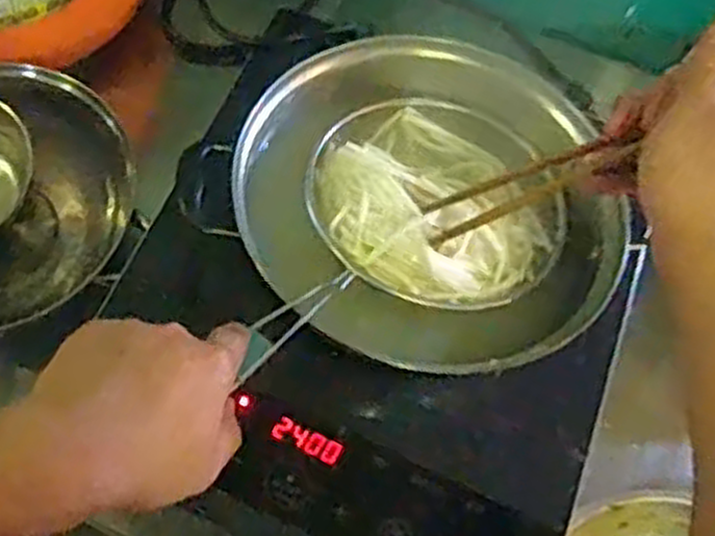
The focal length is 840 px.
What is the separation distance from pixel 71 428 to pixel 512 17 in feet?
2.33

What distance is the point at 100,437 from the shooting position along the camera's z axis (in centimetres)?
36.0

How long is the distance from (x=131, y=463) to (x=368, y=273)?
0.922 feet

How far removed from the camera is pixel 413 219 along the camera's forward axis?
61.5 centimetres

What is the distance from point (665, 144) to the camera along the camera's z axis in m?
0.48

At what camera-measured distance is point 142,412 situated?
373 mm

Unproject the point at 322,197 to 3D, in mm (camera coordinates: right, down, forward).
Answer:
(-30, -55, 652)

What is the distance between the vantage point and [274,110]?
0.64 m

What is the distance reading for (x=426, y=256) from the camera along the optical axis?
2.009 feet

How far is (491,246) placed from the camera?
0.65 m

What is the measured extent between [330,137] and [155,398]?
339 millimetres

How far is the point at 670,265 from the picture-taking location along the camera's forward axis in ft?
1.55

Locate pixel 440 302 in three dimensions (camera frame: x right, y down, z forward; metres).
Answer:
(0.053, 0.023, 0.618)

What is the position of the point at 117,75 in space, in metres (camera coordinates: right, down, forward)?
(-0.254, -0.204, 0.845)

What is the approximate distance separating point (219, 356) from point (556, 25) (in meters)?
0.63

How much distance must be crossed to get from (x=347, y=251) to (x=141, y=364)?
0.841ft

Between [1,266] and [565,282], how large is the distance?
0.46 metres

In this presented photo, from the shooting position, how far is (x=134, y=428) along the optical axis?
0.37m
